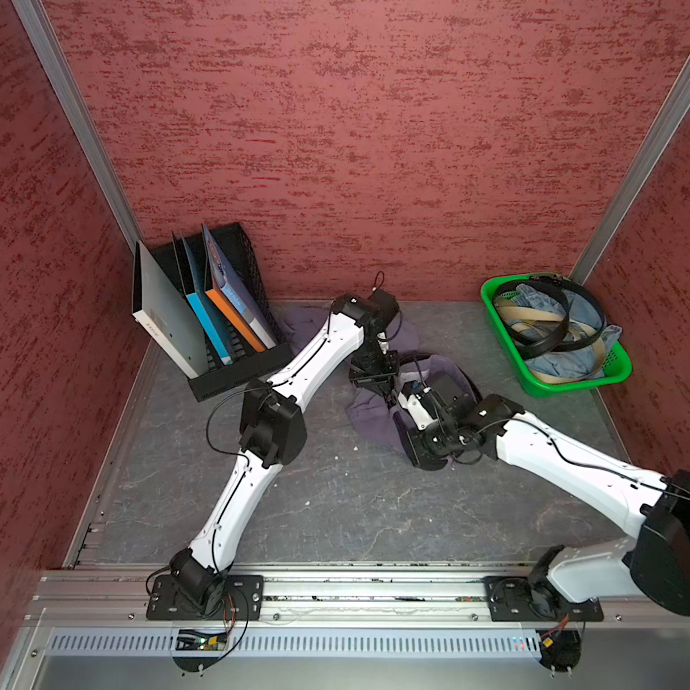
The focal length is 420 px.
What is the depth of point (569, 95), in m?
0.82
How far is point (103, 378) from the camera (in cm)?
95.8
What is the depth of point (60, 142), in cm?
81.5
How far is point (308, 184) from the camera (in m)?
0.97
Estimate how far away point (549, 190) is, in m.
0.99
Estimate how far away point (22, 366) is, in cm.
72.1
